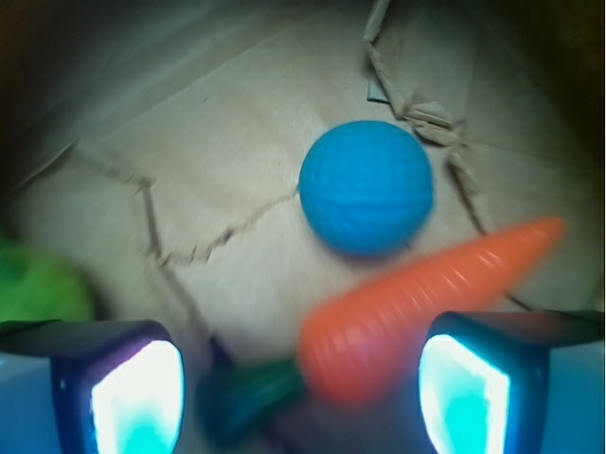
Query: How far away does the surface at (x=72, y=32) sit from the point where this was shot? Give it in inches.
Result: 4.4
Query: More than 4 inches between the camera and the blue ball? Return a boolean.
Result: False
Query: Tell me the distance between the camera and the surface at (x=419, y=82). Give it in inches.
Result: 4.6
